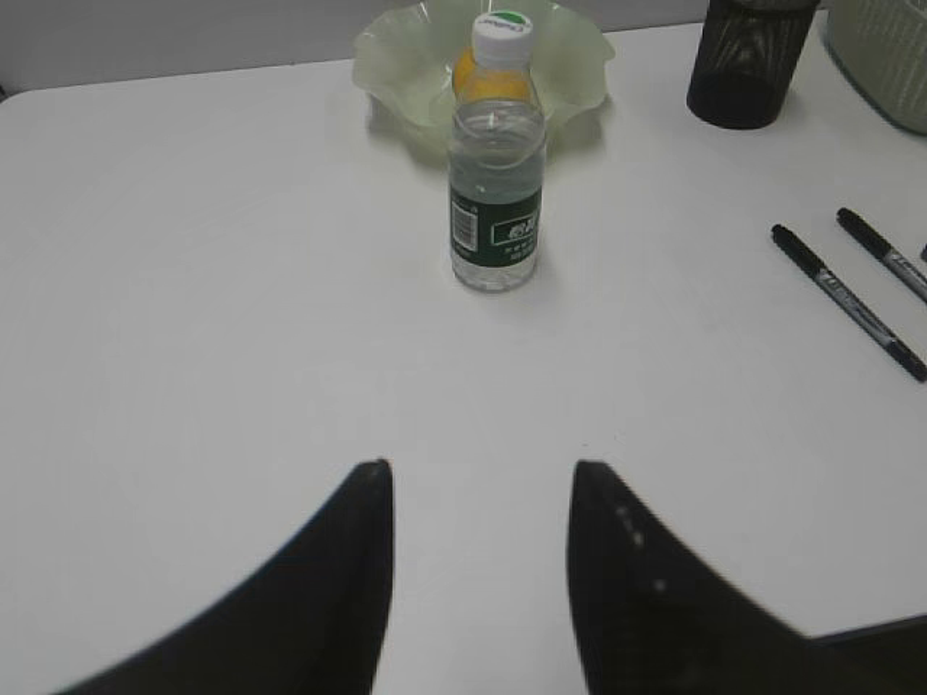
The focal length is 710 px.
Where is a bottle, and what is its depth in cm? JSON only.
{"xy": [497, 148], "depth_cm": 39.4}
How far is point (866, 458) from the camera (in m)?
0.39
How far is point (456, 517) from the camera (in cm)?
36.8
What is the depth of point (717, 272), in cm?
48.5
